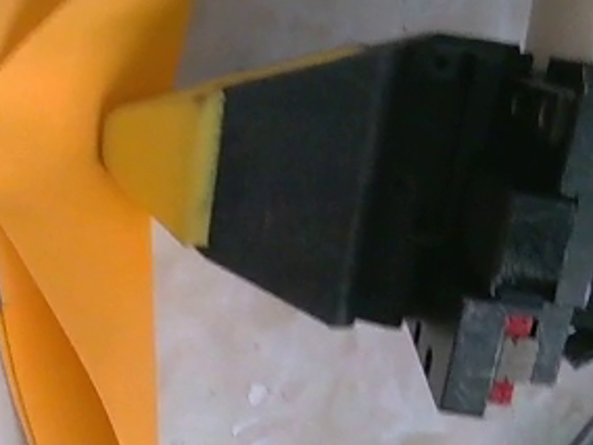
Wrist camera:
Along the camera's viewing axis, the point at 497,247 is 15 centimetres out.
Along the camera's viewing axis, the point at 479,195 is 16 centimetres out.
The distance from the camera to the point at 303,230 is 17 centimetres.
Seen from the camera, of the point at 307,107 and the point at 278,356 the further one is the point at 278,356.
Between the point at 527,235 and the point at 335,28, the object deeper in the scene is the point at 335,28.
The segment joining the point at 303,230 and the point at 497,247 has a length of 4 centimetres.
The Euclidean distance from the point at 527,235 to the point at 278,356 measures 12 centimetres.
